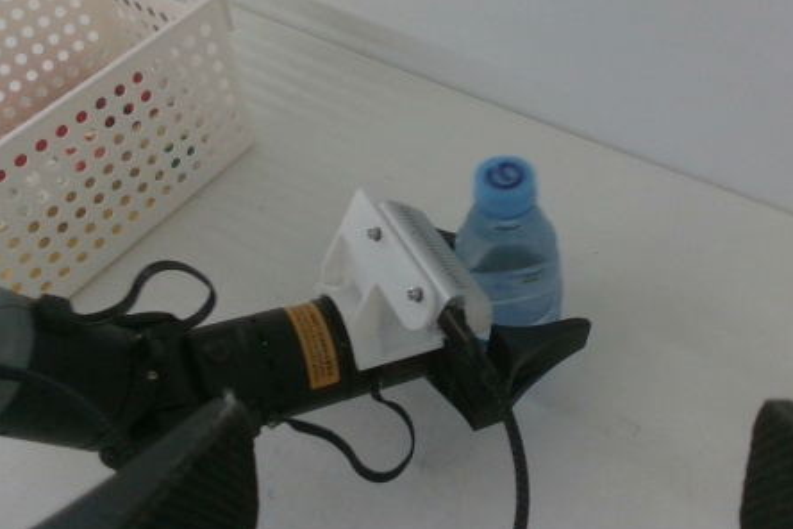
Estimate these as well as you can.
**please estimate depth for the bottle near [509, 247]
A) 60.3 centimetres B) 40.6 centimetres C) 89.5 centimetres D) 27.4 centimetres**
B

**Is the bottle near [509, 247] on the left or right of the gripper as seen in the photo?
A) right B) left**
A

